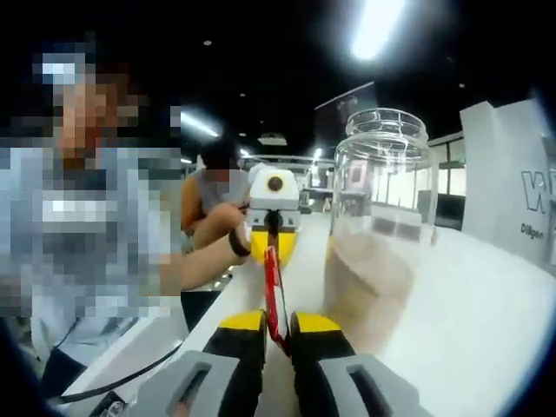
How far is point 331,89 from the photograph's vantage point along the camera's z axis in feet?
7.55

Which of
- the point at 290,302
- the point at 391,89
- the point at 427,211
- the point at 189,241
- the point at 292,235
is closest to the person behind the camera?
the point at 427,211

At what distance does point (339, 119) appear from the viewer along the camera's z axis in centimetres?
97.3

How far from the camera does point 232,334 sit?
0.08 m

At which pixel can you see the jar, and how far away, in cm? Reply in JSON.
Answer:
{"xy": [382, 226], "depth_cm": 9.1}

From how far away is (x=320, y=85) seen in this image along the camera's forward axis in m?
2.25

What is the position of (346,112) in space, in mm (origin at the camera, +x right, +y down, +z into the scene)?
(402, -674, 904)

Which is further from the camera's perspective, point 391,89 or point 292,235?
point 391,89

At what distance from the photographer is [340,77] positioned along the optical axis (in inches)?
76.87

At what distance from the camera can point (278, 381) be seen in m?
0.09

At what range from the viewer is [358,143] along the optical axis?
9.5cm

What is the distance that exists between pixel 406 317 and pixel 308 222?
1.805 ft

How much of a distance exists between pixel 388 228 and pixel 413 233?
0.70 inches

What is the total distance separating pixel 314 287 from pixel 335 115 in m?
1.14

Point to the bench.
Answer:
(469, 295)

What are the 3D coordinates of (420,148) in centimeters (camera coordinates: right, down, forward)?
(8.5, -4.5, 7.9)

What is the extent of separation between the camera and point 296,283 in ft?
0.78

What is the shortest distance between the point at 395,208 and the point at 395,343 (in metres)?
0.12

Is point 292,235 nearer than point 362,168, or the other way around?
point 362,168
